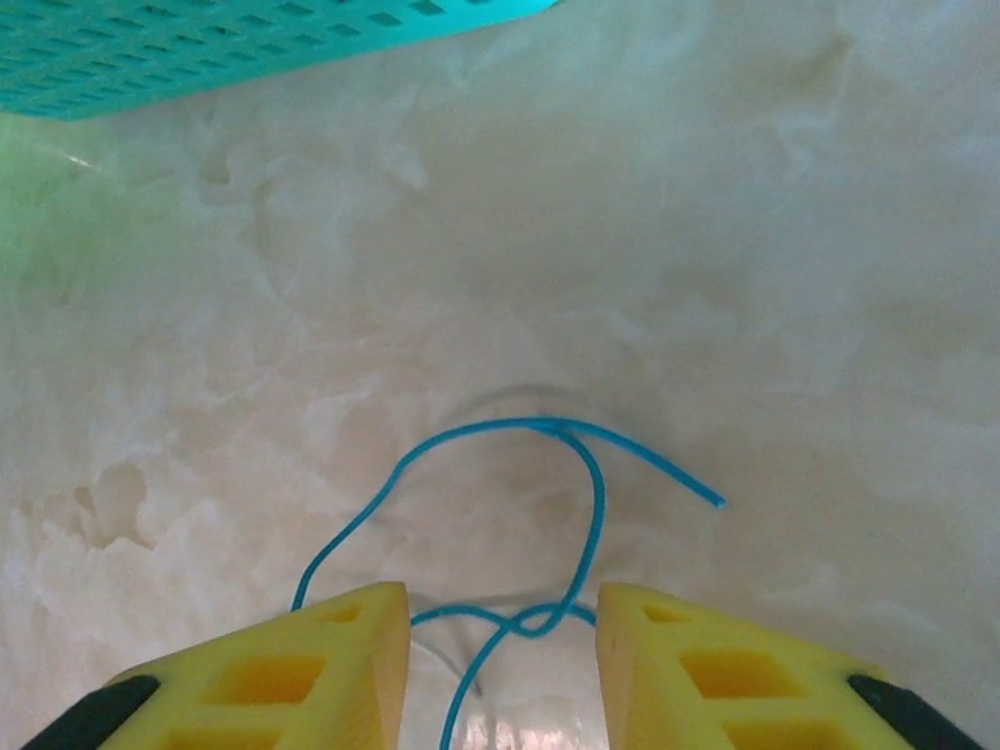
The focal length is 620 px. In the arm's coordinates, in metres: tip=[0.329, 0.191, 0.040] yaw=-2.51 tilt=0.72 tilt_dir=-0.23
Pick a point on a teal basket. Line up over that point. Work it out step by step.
Teal basket: at (78, 58)
Going straight down, the gripper lands at: (580, 573)
Error right in the image ≈ -0.116 m
Error up in the image ≈ 0.119 m
Image right, in the arm's axes = (cos(yaw), sin(yaw)) = (cos(-2.51), sin(-2.51)) = (-0.807, -0.590)
Image up, in the arm's axes = (-sin(yaw), cos(yaw)) = (0.590, -0.807)
Move = error right · image right + error up · image up = -0.116 · (-0.807, -0.590) + 0.119 · (0.590, -0.807) = (0.164, -0.028) m
Target = tip + move = (0.329, 0.191) + (0.164, -0.028) = (0.493, 0.163) m
Length of the move = √(0.164² + (-0.028)²) = 0.166 m
Lined up before the move (within 0.02 m)? 0.166 ≥ 0.02, so no
